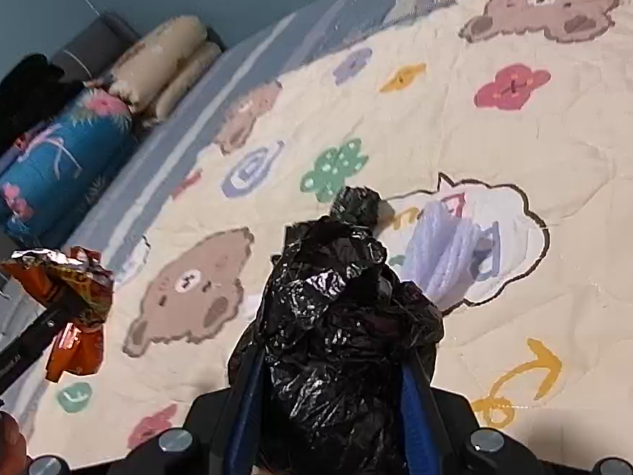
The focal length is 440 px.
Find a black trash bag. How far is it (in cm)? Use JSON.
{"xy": [338, 324], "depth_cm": 10.8}
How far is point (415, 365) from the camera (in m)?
0.10
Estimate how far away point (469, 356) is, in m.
0.27
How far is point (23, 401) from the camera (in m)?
0.73
